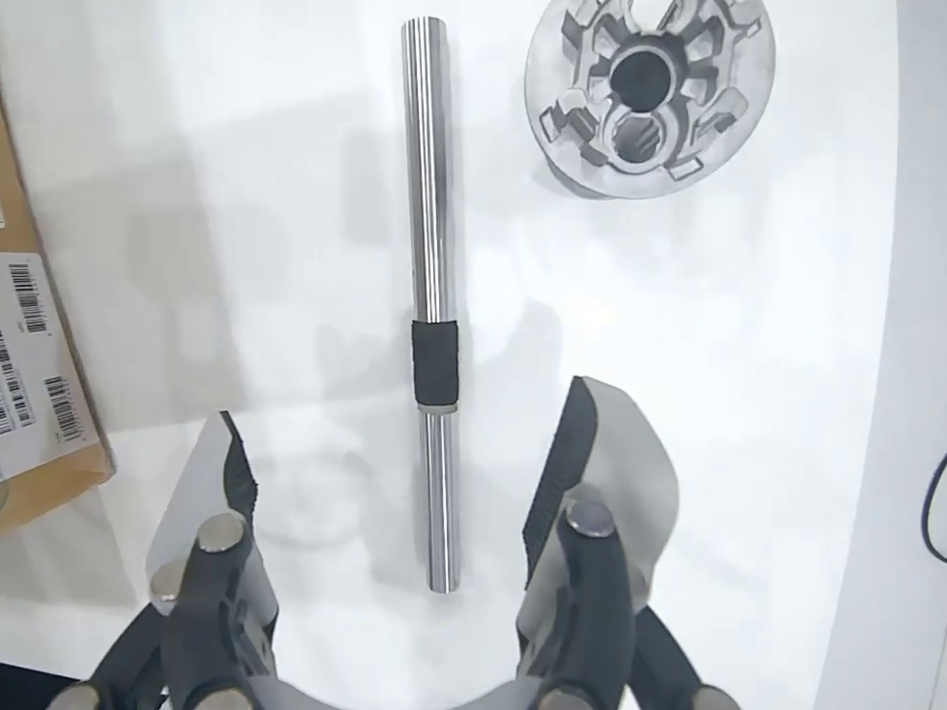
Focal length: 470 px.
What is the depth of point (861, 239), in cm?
15.5
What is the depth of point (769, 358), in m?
0.173
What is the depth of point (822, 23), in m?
0.139
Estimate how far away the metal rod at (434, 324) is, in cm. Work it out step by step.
Actual span: about 22.7 cm
Edge pixels: (424, 17), (444, 592)
Span in pixels = sqrt((444 - 424)^2 + (592 - 17)^2) = 575 px
Depth = focal length * actual span / span in pixels = 470 * 22.7 / 575 = 18.6 cm
